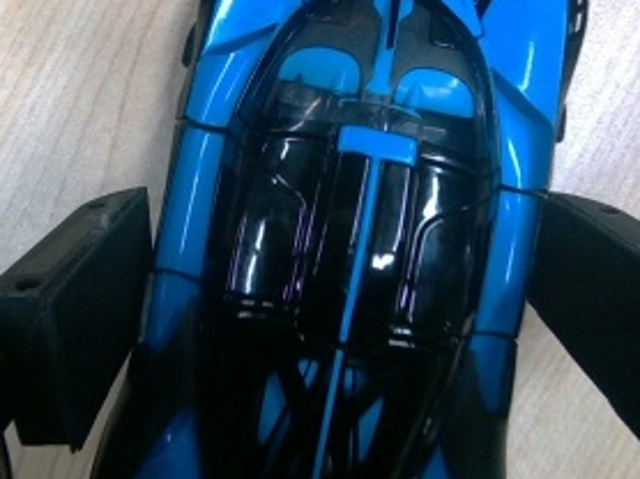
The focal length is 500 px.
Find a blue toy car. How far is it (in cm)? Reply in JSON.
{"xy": [383, 47], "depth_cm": 8.3}
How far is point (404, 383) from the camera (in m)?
0.067
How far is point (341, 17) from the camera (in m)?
0.084
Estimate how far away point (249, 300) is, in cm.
6.9
